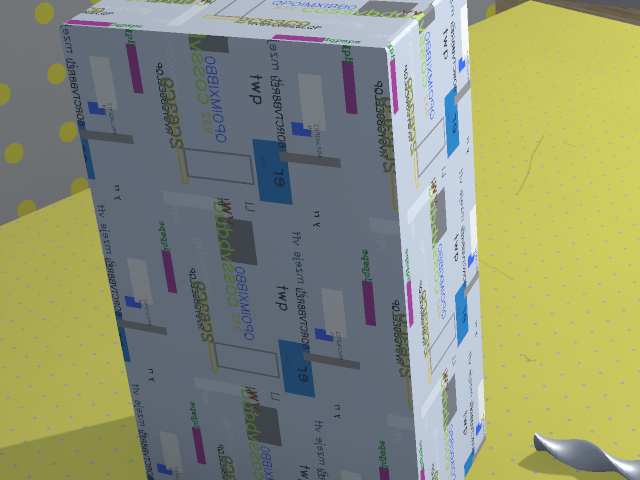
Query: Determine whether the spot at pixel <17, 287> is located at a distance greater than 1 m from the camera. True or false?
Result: False
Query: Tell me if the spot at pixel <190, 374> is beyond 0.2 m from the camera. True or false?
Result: True
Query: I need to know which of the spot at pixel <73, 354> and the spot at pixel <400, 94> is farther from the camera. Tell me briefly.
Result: The spot at pixel <73, 354> is the more distant one.
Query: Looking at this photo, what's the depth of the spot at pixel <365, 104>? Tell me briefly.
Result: The spot at pixel <365, 104> sits about 0.338 m away.
